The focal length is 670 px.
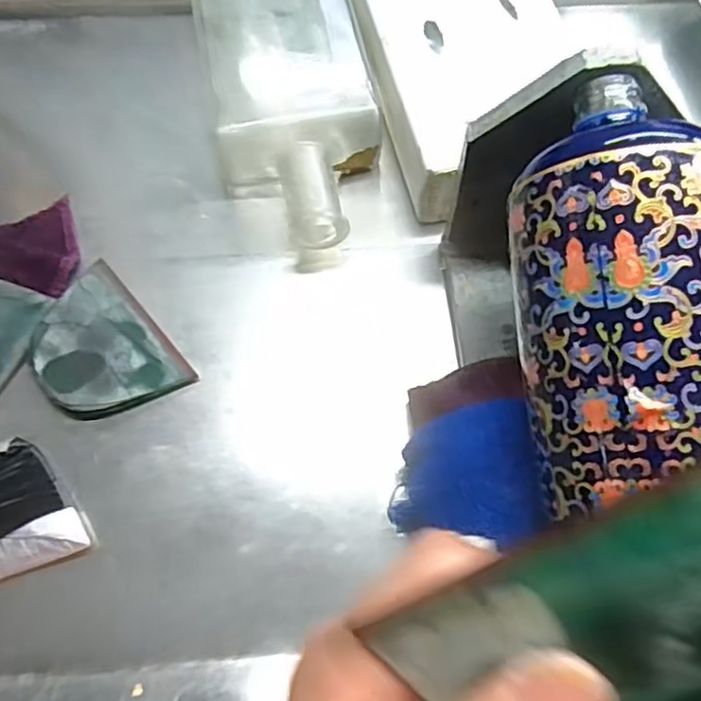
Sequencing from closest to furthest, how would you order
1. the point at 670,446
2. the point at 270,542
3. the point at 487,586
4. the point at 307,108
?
the point at 487,586
the point at 670,446
the point at 270,542
the point at 307,108

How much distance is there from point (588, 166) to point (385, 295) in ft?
0.531

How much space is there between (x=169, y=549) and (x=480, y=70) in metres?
0.287

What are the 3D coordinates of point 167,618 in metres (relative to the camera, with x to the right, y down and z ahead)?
(-0.079, 0.115, 0.301)

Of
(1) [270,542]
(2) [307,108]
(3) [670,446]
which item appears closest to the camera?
(3) [670,446]

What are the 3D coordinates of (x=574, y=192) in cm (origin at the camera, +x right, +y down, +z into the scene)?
(7.4, -5.2, 21.8)

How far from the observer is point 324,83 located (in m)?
0.351

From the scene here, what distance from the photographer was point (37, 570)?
302mm

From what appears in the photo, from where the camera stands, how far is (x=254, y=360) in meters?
0.343

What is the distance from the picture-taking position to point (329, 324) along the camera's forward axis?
0.356m

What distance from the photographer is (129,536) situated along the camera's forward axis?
31.2 cm

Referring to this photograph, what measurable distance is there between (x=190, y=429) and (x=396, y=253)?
0.472 ft

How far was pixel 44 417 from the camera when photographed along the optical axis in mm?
328

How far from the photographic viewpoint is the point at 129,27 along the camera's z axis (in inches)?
16.68

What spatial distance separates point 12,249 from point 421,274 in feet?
0.708

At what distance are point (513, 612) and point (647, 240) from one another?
12.5 cm

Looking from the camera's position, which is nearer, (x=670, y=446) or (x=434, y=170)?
(x=670, y=446)

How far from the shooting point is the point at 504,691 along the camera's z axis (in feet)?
0.449

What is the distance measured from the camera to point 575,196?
21.8 cm

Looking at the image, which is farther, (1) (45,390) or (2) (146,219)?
(2) (146,219)

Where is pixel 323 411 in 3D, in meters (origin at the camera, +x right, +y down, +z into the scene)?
(-0.013, 0.030, 0.335)

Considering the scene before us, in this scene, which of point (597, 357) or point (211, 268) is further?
point (211, 268)

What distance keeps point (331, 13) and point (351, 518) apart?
0.272 metres
